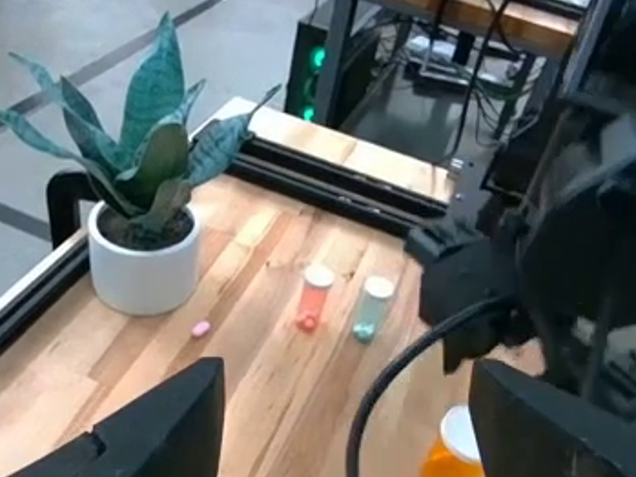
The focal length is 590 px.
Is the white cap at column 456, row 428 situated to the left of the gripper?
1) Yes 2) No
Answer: 2) No
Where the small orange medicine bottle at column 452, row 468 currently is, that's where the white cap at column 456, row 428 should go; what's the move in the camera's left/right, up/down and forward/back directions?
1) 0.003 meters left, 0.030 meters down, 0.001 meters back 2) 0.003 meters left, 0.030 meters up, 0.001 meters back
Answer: 1) 0.003 meters left, 0.030 meters down, 0.001 meters back
